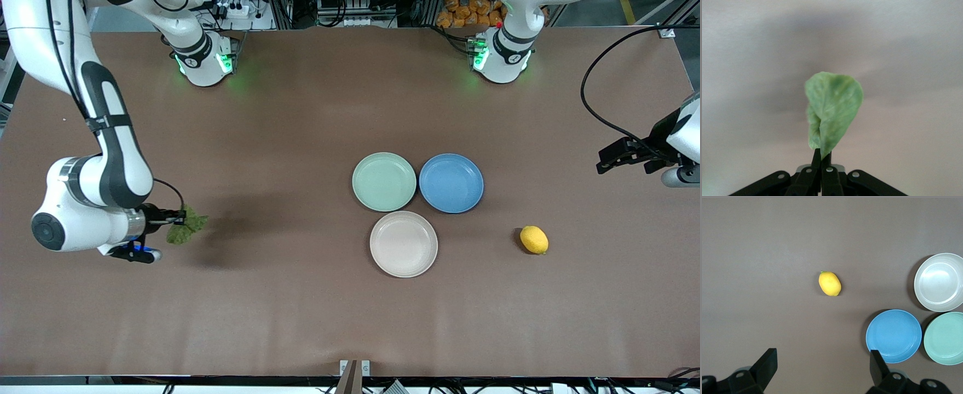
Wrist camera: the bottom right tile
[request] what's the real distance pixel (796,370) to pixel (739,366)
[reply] About 21.5 cm
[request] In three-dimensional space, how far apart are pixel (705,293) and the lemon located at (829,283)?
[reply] About 44.5 cm
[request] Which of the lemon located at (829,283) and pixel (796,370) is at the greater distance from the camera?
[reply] Pixel (796,370)
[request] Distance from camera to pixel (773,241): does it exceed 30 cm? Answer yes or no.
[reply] Yes
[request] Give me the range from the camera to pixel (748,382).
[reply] About 9.8 cm
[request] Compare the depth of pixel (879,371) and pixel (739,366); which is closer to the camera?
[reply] Pixel (879,371)
